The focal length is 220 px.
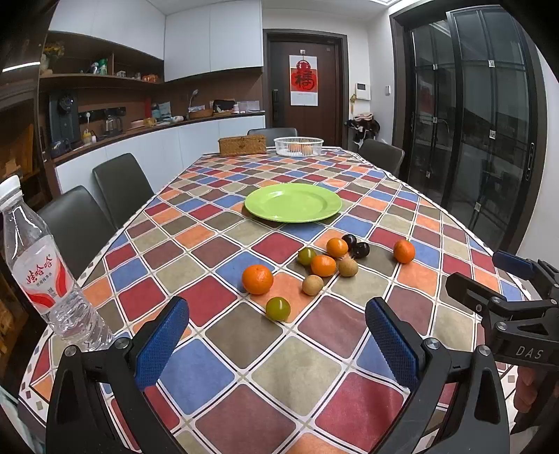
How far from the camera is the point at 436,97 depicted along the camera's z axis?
110.8 cm

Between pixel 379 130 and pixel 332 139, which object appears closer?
pixel 379 130

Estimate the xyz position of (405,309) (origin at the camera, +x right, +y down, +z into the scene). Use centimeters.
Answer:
(16.6, 9.4, 23.3)

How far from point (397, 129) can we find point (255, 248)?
2.06m

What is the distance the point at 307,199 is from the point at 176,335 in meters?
0.47

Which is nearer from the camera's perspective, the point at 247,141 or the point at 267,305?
the point at 267,305

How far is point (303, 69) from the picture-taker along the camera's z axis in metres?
1.97

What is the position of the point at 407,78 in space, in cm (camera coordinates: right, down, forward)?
(124.0, -150.6, 133.1)

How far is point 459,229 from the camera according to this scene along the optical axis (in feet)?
1.30

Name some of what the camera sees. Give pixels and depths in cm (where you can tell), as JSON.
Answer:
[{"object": "empty round green plastic plate", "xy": [292, 203], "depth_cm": 50.2}, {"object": "bottle", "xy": [38, 265]}]

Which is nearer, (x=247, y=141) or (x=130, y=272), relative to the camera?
(x=130, y=272)

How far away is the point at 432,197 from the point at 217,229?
1.85 meters

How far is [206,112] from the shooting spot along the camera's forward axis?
73.37 inches

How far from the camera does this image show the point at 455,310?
213mm

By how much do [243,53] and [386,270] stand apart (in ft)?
7.22

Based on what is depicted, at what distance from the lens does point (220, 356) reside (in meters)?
0.20

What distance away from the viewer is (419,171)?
1.63m

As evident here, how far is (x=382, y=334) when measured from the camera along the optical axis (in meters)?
0.08
